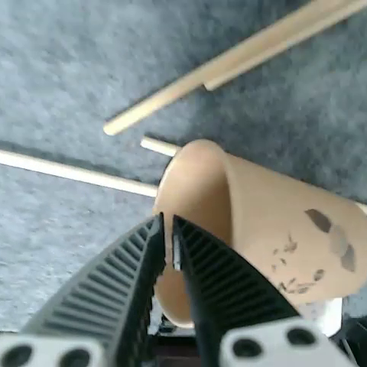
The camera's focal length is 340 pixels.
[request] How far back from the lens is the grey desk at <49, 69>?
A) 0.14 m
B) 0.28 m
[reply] A
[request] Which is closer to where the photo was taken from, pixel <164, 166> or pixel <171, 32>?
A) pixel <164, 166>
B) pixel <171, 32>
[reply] B
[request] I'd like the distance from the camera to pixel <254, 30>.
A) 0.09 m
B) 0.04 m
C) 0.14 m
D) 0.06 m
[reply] C
